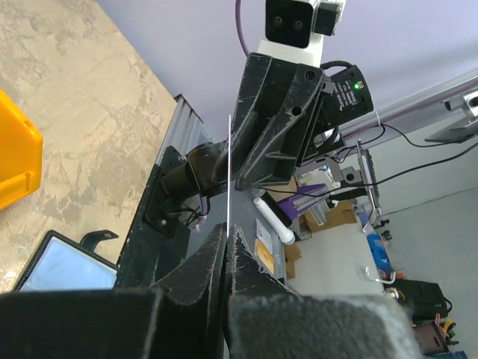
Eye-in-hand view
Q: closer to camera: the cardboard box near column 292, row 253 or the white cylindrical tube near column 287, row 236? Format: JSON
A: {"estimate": "white cylindrical tube"}
